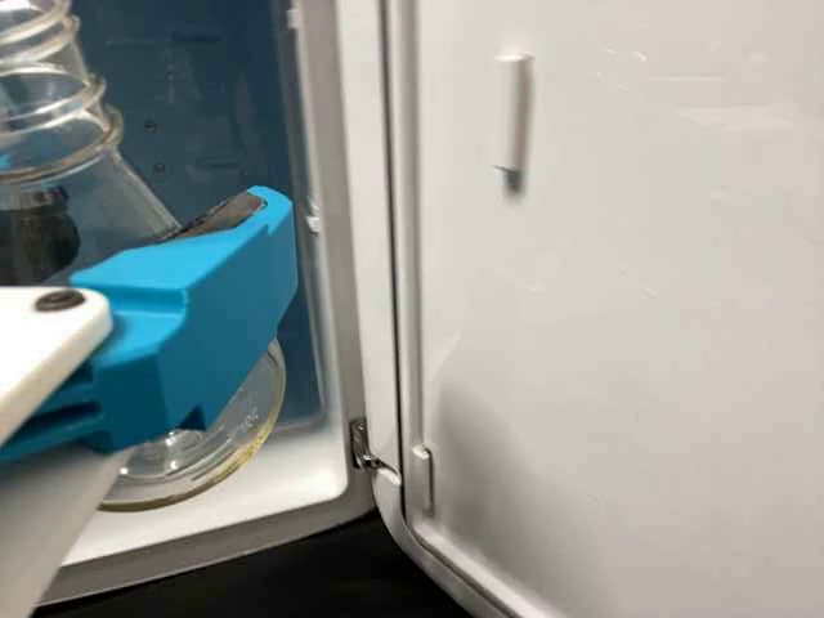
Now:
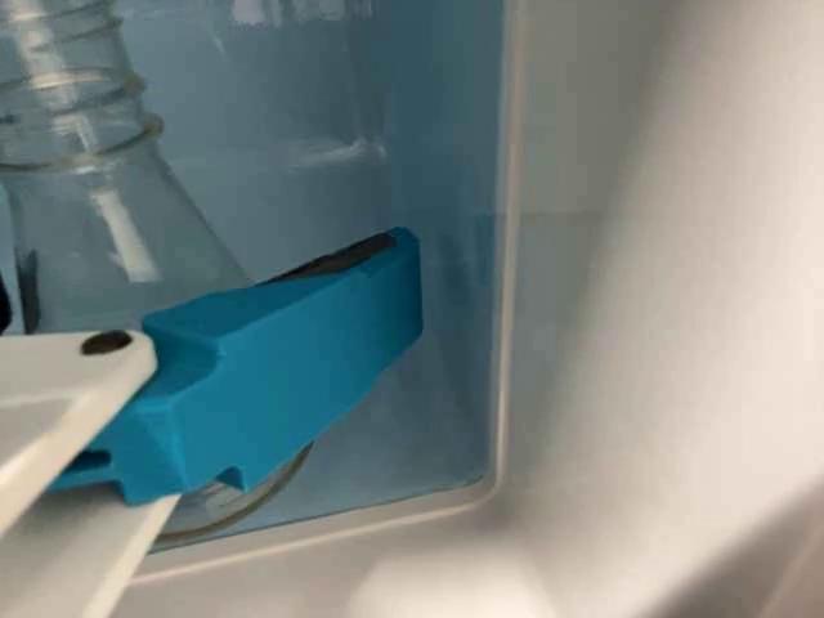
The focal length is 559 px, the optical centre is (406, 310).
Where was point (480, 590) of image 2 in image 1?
[321, 460]
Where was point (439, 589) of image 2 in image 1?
[304, 462]
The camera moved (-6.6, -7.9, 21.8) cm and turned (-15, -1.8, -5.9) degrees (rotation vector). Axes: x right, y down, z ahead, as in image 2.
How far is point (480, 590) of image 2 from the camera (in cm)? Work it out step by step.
In image 1: (321, 460)
Lens distortion: small
Without the rotation = (321, 460) rotated by (15, 1.8, 5.9) degrees = (334, 302)
Shift in y = 302 − 590 = -288 px
Pixels from centre = 302 − 310 = -8 px
Depth = (focal length × move down − pixels from centre × move ahead) / shift = (559 × (-7.9) − (-8) × 21.8) / (-288) = (-4416.1 − (-174.4)) / (-288) = -4241.7 / (-288) = 14.7 cm
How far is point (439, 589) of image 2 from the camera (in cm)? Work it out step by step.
In image 1: (304, 462)
Lens distortion: small
Without the rotation = (304, 462) rotated by (15, 1.8, 5.9) degrees = (318, 302)
Shift in y = 302 − 589 = -287 px
Pixels from centre = 302 − 310 = -8 px
Depth = (focal length × move down − pixels from centre × move ahead) / shift = (559 × (-7.9) − (-8) × 21.8) / (-287) = (-4416.1 − (-174.4)) / (-287) = -4241.7 / (-287) = 14.8 cm
